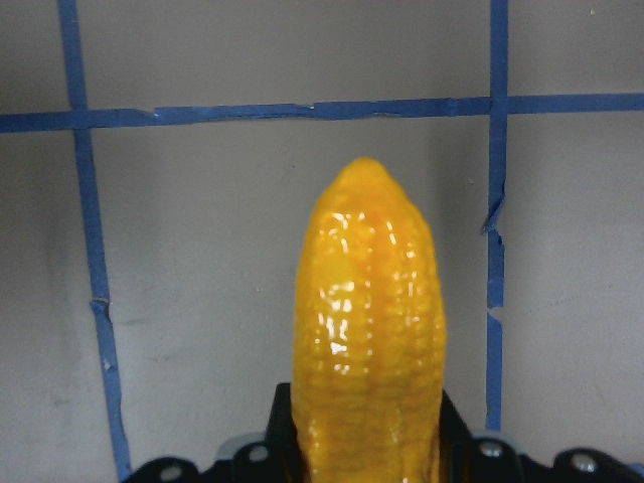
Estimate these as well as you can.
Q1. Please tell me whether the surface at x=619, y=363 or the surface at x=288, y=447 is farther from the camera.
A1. the surface at x=619, y=363

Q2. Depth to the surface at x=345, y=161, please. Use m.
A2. 0.265m

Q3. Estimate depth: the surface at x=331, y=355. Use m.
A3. 0.124m

